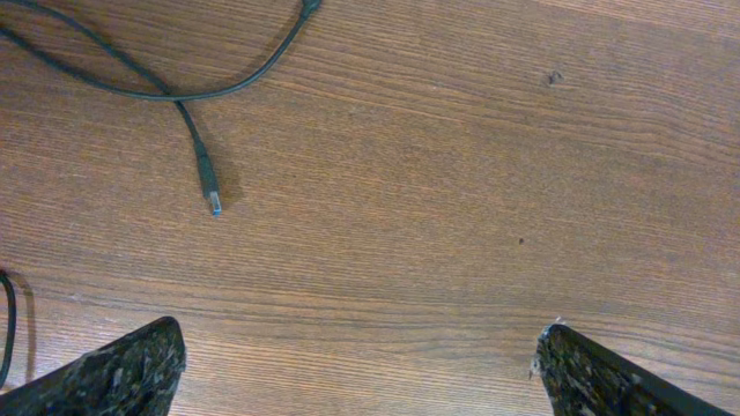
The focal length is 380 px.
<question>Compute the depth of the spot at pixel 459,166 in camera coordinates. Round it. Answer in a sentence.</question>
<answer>From the viewpoint of this photo, the spot at pixel 459,166 is 27 centimetres away.</answer>
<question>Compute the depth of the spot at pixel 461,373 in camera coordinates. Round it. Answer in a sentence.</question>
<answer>From the viewpoint of this photo, the spot at pixel 461,373 is 26 centimetres away.</answer>
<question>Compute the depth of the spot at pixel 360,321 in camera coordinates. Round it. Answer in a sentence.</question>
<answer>From the viewpoint of this photo, the spot at pixel 360,321 is 26 centimetres away.</answer>
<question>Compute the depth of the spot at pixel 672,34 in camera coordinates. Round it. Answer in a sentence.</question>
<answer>From the viewpoint of this photo, the spot at pixel 672,34 is 30 centimetres away.</answer>
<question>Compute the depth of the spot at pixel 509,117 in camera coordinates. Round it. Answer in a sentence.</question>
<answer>From the viewpoint of this photo, the spot at pixel 509,117 is 28 centimetres away.</answer>
